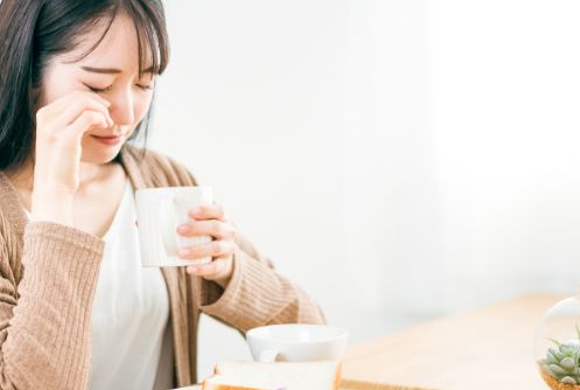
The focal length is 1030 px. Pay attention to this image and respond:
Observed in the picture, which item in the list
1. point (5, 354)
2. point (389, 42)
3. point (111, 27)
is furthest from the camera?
point (389, 42)

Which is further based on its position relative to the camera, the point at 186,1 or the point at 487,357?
the point at 186,1

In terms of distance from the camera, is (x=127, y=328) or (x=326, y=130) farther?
(x=326, y=130)

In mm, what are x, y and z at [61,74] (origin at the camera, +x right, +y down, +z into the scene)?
(-287, -152, 1275)

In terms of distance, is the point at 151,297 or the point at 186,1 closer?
the point at 151,297

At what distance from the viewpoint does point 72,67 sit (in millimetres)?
1267

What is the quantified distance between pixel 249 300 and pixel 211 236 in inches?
7.2

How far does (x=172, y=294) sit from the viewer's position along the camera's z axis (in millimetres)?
1436

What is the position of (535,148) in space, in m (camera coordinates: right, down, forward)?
(0.47, -0.09, 1.98)

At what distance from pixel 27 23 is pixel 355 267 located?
1089 millimetres

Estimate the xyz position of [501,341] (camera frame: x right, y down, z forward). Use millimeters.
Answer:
(311, 216, 1528)

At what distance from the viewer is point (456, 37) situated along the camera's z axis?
2033 millimetres

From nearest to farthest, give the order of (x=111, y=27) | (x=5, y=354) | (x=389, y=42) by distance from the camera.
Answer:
(x=5, y=354) < (x=111, y=27) < (x=389, y=42)

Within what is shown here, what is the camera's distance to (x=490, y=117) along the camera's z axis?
2008 millimetres

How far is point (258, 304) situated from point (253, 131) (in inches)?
37.9

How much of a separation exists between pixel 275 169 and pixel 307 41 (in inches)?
11.7

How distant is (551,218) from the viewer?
78.3 inches

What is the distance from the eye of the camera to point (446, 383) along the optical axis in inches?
49.6

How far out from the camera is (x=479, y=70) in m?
2.02

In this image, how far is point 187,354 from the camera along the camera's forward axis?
1463mm

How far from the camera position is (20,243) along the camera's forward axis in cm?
127

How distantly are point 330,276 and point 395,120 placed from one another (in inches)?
14.9

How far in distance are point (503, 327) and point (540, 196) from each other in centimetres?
42
